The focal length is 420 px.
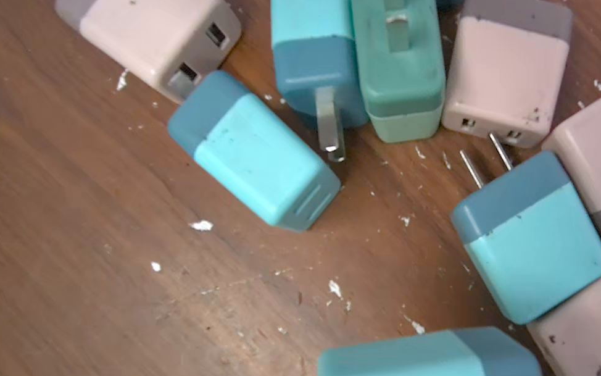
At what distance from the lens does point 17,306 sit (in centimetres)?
20.8

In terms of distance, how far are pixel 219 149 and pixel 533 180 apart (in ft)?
0.364

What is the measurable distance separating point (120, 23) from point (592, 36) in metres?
0.200

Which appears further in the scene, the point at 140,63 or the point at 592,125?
the point at 140,63

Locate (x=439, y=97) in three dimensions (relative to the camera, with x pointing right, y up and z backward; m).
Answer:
(0.050, 0.030, -0.144)

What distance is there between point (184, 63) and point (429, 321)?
0.456 feet

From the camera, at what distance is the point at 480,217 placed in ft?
0.458

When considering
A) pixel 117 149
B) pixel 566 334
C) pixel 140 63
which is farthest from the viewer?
pixel 117 149

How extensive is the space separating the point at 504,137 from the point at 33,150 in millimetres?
206

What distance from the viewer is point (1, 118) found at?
23.0 cm

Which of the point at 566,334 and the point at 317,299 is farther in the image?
the point at 317,299

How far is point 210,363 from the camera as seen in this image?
0.181 m

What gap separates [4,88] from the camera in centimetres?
23.3

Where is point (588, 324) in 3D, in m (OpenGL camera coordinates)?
(0.100, -0.045, -0.123)

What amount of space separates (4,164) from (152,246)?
7.5 centimetres

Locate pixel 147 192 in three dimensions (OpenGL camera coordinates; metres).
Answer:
(-0.062, -0.003, -0.206)

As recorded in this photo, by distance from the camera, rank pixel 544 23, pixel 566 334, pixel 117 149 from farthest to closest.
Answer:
pixel 117 149 → pixel 544 23 → pixel 566 334

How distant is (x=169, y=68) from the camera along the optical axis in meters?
0.185

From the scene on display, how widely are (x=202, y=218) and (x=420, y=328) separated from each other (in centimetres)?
10.3

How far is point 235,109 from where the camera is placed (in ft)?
0.505

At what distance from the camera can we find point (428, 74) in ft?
0.463

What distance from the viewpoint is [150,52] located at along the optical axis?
0.185m

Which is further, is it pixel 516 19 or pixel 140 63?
pixel 140 63
